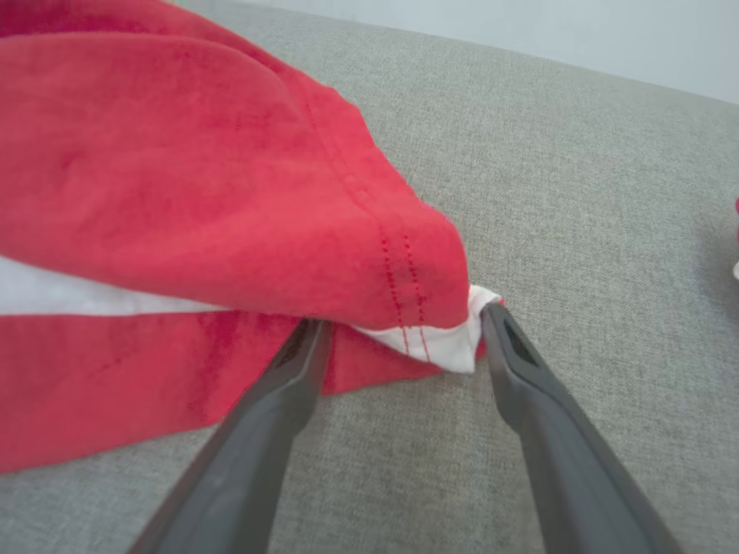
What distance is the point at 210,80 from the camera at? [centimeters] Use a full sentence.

Along the camera's viewing axis, the point at 210,80 is 11.7 cm out.

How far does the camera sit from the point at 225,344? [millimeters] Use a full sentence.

The camera is separated from the point at 225,344 by 113 mm.

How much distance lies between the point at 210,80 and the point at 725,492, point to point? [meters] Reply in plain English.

Straight-line distance, the point at 210,80 to the point at 725,492: 0.194 m.

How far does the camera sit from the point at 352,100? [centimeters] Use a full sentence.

From the lens, the point at 352,100 is about 20.6 cm away.

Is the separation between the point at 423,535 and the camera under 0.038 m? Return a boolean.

False

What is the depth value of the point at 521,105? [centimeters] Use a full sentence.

The range from the camera to the point at 521,105 is 21.2 cm.

